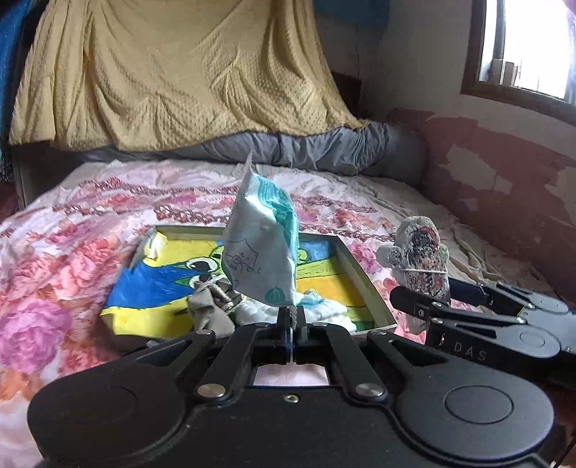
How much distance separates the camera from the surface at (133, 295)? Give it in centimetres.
31.2 cm
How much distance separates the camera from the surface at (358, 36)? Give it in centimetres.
141.4 cm
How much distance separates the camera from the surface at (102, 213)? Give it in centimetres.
49.5 cm
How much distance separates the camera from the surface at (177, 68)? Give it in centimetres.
95.7 cm
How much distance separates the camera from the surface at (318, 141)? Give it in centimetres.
105.5 cm
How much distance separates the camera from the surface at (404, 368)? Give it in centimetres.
6.8 cm
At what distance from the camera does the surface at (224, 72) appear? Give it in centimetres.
104.1 cm
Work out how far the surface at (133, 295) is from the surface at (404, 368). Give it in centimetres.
34.5 cm
